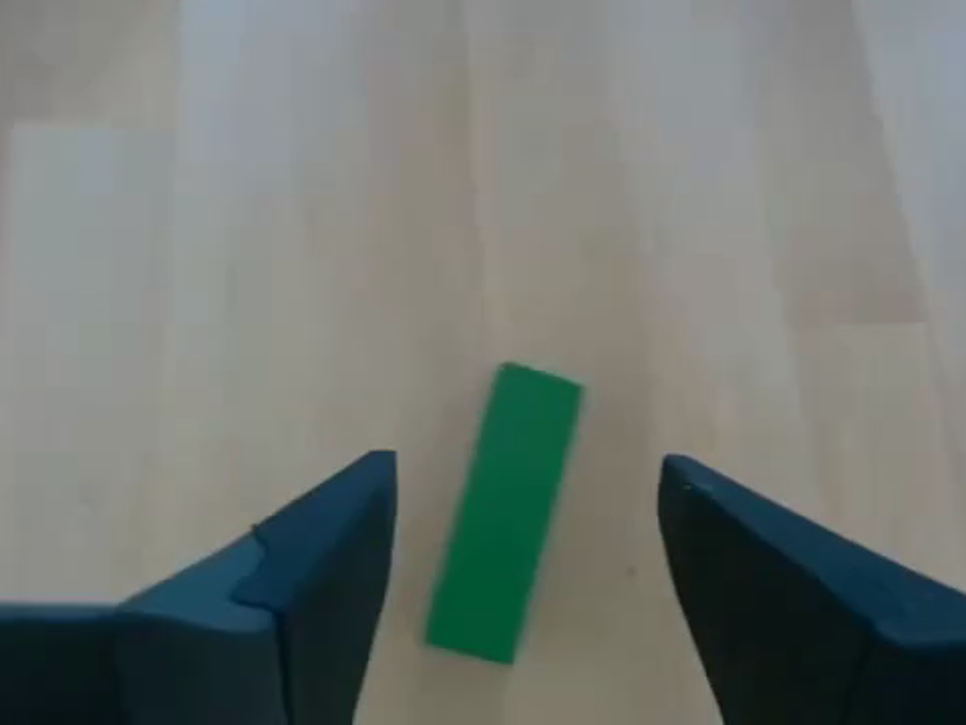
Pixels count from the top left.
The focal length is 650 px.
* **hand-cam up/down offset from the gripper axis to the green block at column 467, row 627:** Down: 0.070 meters
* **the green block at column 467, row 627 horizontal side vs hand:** Left
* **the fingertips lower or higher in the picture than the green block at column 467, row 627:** Higher
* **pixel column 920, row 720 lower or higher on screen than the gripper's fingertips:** Lower
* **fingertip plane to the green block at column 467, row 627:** 0.044 meters
